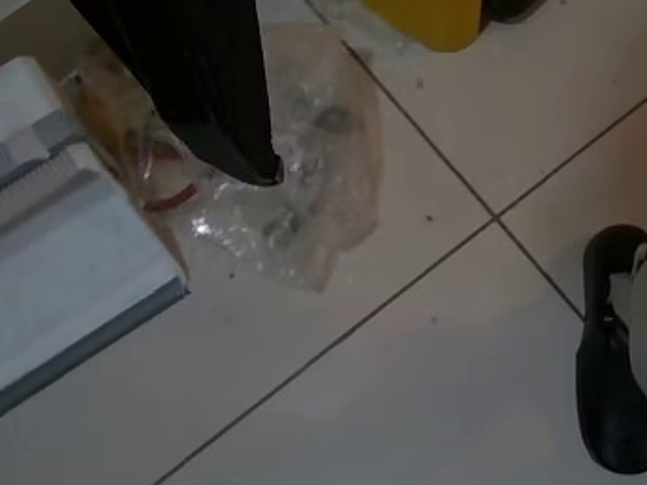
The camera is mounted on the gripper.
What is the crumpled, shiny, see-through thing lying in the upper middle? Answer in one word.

Bag

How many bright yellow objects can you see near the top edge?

There is one yellow object near the top edge.

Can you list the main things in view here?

I can see a tiled floor, a crumpled clear plastic bag, a white and grey boxy object, a black tapered piece, a yellow object and a black curved object at the right.

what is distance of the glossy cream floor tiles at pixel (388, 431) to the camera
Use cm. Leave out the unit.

60.1

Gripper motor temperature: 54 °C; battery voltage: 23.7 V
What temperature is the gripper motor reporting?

54 °C

